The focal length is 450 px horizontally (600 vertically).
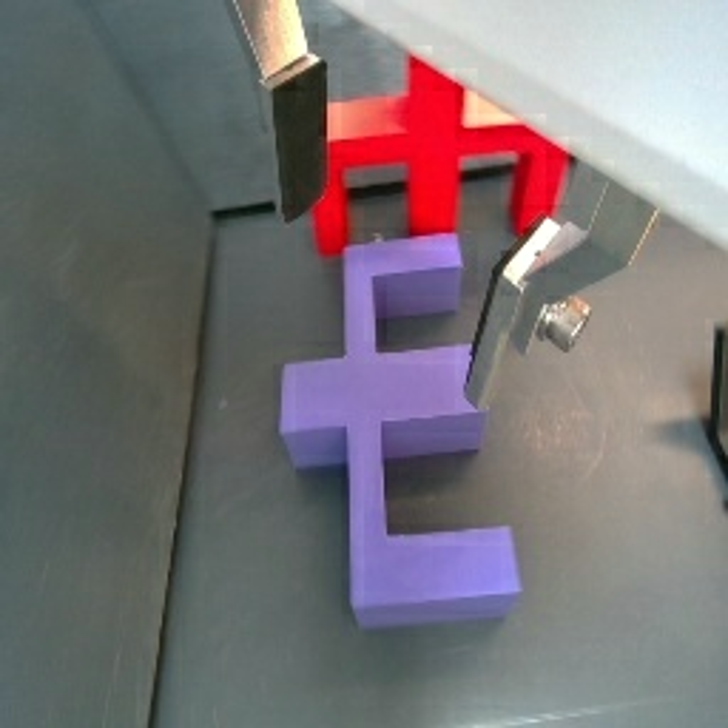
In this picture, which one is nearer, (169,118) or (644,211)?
(644,211)

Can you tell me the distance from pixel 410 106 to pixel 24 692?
0.848 feet

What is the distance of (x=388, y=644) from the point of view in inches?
7.75

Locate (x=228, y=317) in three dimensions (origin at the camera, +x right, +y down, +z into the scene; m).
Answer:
(-0.083, -0.025, 0.292)

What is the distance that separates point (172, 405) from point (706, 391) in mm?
290

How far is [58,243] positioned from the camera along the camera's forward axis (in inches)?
9.04

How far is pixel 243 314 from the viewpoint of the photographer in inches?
11.48

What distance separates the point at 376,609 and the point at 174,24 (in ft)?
1.048

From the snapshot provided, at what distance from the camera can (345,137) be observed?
10.00 inches

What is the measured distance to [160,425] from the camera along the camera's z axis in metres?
0.236

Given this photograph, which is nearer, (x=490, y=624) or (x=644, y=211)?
(x=644, y=211)

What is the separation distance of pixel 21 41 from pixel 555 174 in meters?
0.318

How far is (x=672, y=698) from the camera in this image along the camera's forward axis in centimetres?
17.9

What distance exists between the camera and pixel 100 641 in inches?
7.15

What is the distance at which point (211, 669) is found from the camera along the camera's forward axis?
0.652 feet

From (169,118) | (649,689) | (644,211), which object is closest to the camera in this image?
(644,211)

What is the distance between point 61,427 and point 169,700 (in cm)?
10.4

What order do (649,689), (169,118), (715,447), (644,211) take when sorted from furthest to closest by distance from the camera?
(169,118) → (715,447) → (649,689) → (644,211)

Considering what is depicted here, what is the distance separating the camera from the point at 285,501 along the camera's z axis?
231 mm

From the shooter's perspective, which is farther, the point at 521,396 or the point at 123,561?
the point at 521,396

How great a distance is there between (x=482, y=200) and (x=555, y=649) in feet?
0.729

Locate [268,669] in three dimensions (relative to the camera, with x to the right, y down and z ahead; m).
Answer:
(-0.039, 0.101, 0.197)

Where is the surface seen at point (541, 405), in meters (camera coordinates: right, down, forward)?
(0.102, 0.016, 0.242)
